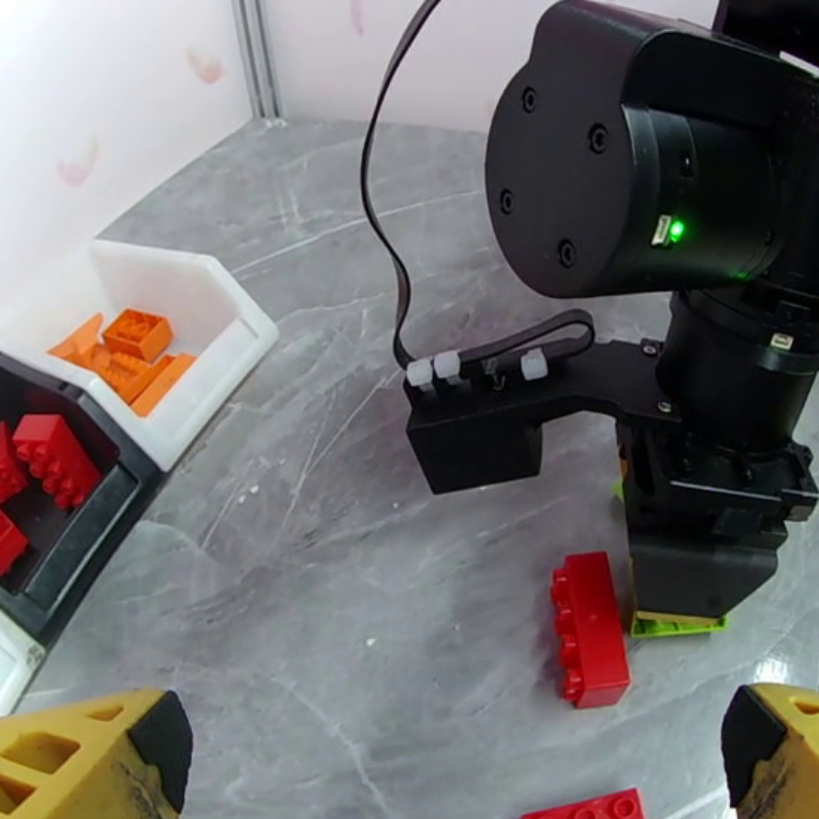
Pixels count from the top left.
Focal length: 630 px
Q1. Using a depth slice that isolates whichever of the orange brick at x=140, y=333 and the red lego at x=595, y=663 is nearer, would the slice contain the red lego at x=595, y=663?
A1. Yes

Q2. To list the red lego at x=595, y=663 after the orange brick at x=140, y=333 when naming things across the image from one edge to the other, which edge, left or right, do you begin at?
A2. Left

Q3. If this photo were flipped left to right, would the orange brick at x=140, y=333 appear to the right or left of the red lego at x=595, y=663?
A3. Right

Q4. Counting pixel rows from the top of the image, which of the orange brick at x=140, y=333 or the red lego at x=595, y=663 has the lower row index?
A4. The orange brick

